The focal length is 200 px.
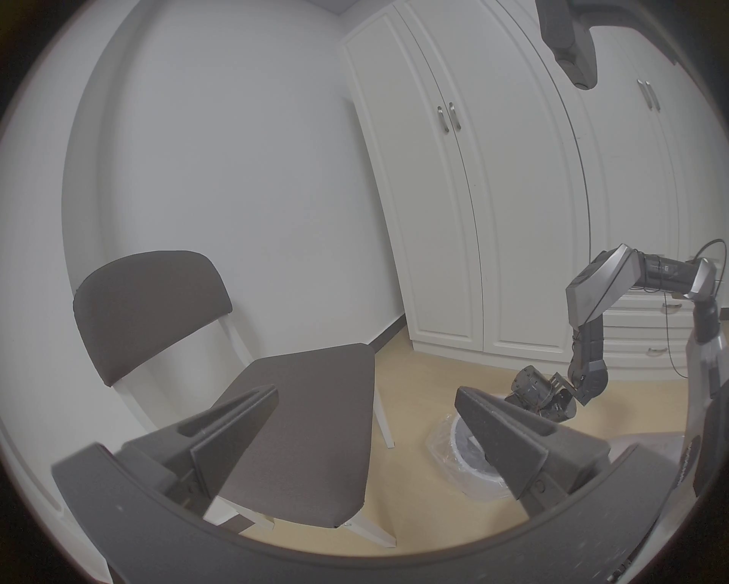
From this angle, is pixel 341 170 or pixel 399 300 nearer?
pixel 341 170

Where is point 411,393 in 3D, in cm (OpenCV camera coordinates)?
(20.9, 45.1, 80.5)

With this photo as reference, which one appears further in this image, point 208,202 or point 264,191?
point 264,191

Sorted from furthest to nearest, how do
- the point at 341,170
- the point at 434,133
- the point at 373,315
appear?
the point at 373,315, the point at 341,170, the point at 434,133

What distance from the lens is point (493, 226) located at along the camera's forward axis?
0.594 m

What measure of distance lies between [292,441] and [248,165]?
870mm

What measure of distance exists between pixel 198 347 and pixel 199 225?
409 mm

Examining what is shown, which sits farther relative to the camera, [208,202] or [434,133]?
[434,133]

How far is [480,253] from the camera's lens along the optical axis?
0.664 m

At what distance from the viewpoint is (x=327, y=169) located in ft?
2.859

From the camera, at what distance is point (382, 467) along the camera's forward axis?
510 mm

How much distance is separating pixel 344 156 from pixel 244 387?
1.130 m

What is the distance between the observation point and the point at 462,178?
23.44 inches

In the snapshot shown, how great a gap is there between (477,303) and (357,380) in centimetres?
62.8

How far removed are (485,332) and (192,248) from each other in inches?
45.71

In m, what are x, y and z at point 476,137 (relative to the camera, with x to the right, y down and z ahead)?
(0.380, -0.526, 0.498)

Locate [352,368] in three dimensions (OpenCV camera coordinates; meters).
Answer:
(-0.026, 0.159, 0.395)

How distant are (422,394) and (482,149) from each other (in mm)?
980

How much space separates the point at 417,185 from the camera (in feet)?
2.351

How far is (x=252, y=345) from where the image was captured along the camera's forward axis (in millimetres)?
661

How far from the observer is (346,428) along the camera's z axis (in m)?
0.256

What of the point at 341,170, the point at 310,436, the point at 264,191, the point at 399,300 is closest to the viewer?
the point at 310,436

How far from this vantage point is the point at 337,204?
3.047 feet
